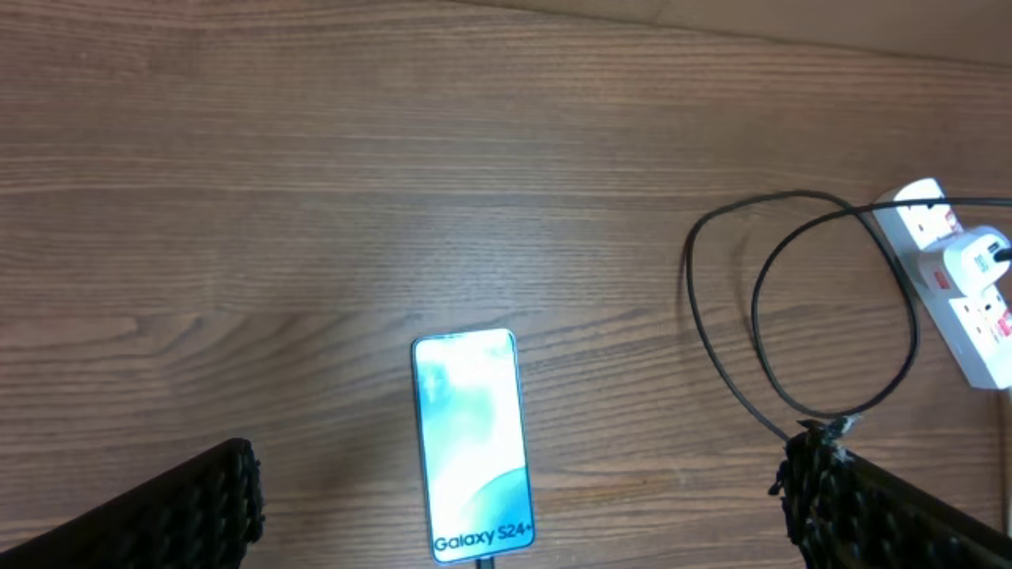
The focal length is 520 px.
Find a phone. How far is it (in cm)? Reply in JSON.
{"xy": [468, 402], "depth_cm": 37.1}
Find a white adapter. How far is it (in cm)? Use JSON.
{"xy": [936, 250], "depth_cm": 44.5}
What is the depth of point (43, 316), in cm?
32.6
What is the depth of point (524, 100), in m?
0.42
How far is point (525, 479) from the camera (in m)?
0.37
